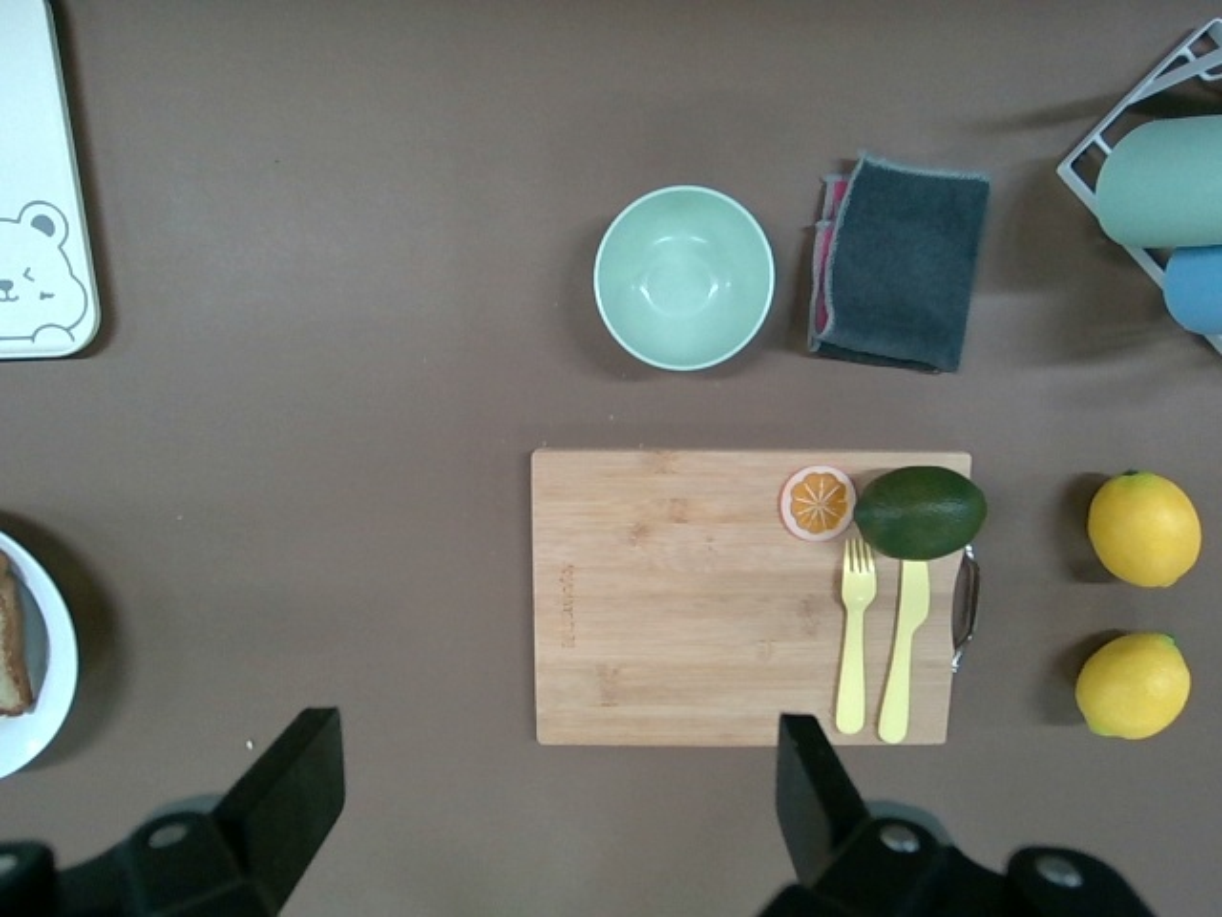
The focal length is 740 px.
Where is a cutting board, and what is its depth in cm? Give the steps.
Pixel: (745, 595)
Edge pixels: (751, 451), (751, 746)
Size in the image = 746 - 451 = 295 px
Physical size ≈ 24.1 cm
Depth = focal length × physical size / size in the image = 740 × 24.1 / 295 = 60.5 cm
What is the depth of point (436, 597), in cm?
58.9
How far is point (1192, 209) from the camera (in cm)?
43.9
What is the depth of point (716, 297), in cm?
53.0
